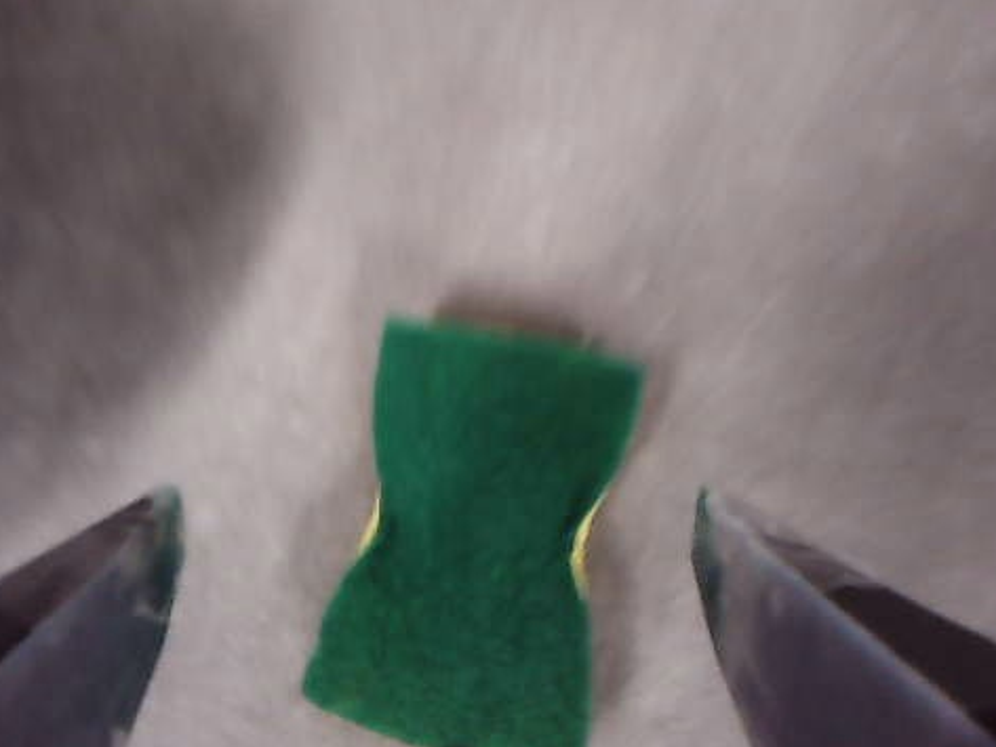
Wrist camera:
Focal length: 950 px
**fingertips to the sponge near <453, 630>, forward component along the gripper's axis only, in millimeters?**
About 67 millimeters.

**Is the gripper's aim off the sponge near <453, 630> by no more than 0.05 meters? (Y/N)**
N.

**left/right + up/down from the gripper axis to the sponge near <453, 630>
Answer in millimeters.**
3 millimeters right / 75 millimeters down.

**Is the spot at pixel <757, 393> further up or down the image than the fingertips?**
Up.

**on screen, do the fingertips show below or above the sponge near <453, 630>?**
Above.

